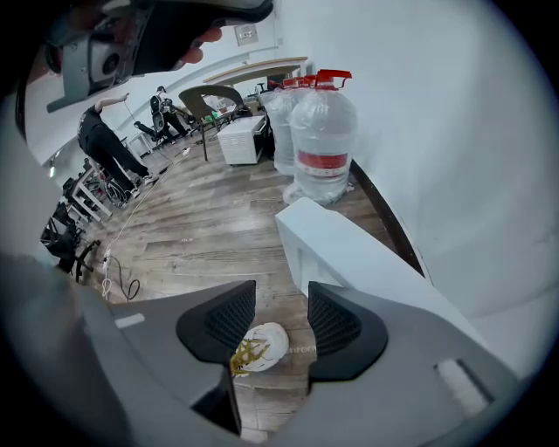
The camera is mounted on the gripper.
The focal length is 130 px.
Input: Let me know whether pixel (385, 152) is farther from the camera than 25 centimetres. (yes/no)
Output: Yes.
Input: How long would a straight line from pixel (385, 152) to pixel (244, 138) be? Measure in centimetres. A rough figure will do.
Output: 77 centimetres.
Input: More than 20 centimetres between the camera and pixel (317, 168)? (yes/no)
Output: Yes.
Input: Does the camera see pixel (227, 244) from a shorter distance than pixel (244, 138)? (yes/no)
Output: Yes.
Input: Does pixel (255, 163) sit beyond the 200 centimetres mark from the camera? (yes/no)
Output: No.
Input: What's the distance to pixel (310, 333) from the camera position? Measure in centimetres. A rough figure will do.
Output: 32 centimetres.
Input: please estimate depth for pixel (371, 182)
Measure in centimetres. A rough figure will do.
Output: 56 centimetres.
